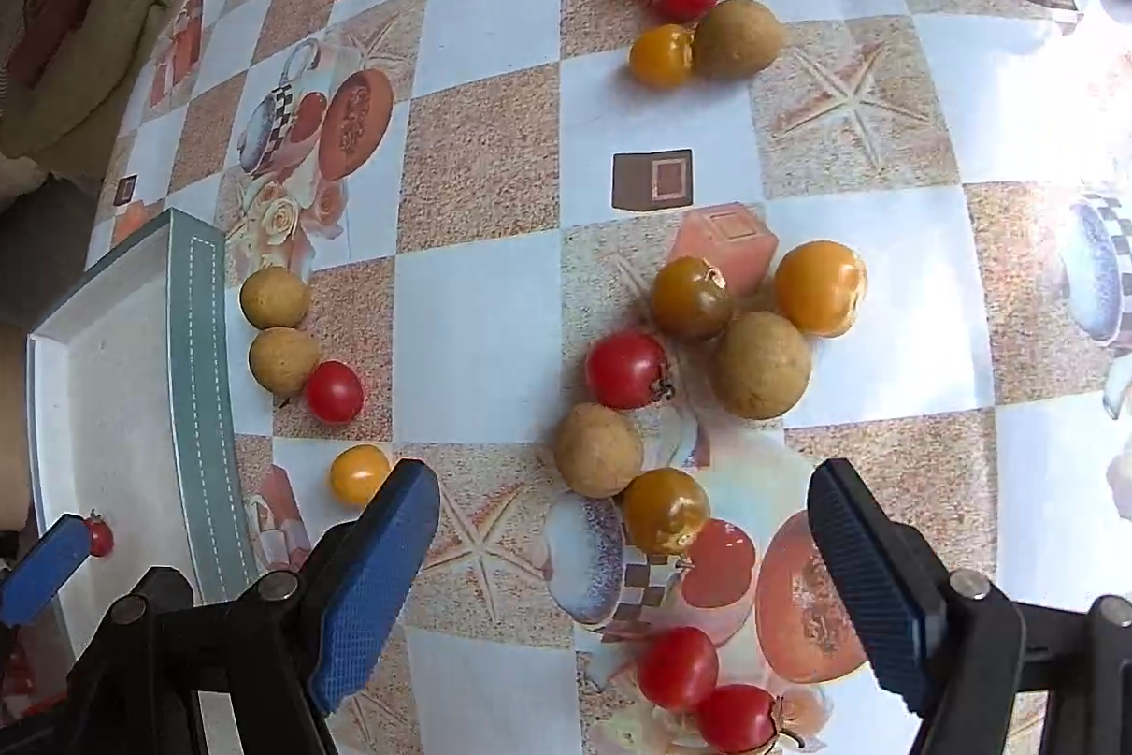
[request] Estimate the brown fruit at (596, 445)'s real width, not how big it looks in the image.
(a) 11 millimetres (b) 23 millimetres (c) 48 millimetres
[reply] (b) 23 millimetres
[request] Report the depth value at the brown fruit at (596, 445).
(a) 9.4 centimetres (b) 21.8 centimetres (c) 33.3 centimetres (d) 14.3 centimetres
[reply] (d) 14.3 centimetres
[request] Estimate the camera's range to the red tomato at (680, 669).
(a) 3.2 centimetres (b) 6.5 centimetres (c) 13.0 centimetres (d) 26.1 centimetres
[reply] (c) 13.0 centimetres
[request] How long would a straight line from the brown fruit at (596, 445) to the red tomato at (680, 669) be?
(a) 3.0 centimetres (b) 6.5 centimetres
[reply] (b) 6.5 centimetres
